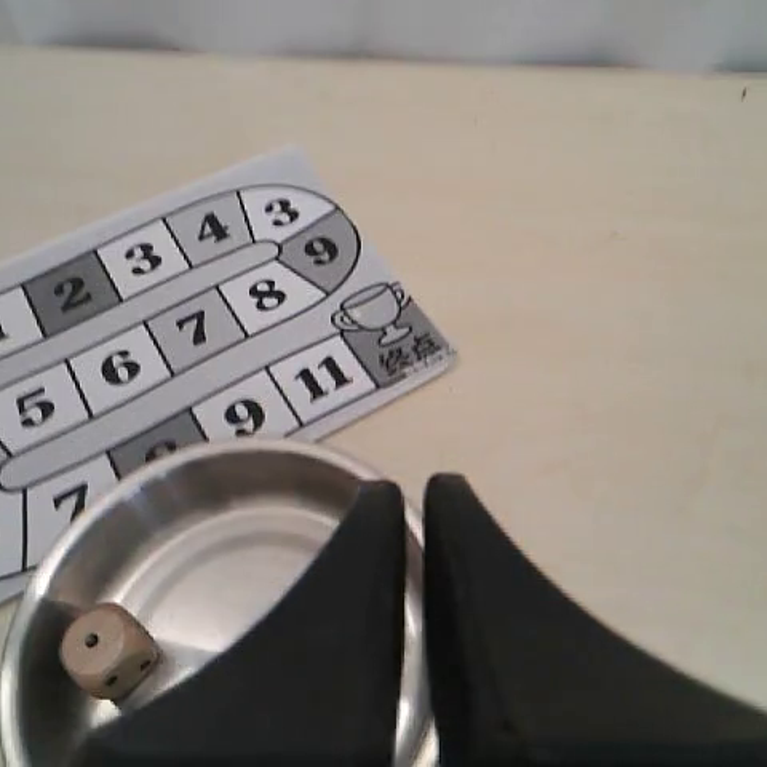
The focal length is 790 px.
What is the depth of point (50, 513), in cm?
39.1
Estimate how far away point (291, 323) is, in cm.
45.1
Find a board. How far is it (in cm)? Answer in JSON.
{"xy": [130, 353], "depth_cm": 44.5}
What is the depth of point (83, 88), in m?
0.587
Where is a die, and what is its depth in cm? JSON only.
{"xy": [106, 652], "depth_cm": 32.2}
